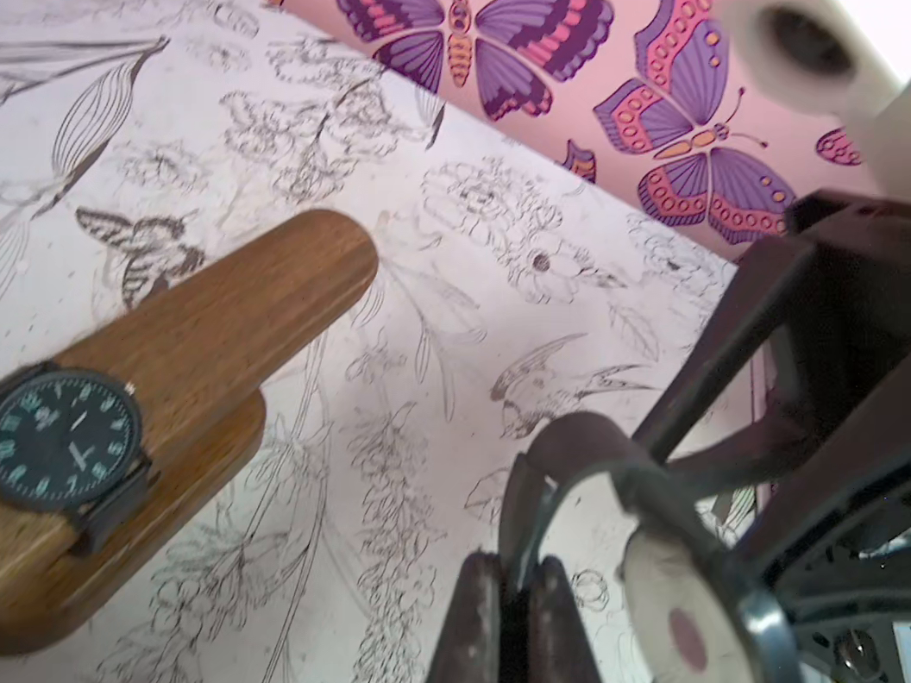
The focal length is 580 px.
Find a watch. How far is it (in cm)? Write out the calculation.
Position in the image: (56, 426)
Opposite edges: (27, 367), (104, 541)
Span in pixels = sqrt((104 - 27)^2 + (541 - 367)^2) = 190 px
True span: about 5.7 cm
Distance = focal length * true span / span in pixels = 580 * 5.7 / 190 = 17.4 cm
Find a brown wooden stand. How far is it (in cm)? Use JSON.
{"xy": [56, 602], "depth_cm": 20.5}
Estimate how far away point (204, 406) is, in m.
0.21
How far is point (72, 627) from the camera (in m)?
0.21
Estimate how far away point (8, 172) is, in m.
0.35
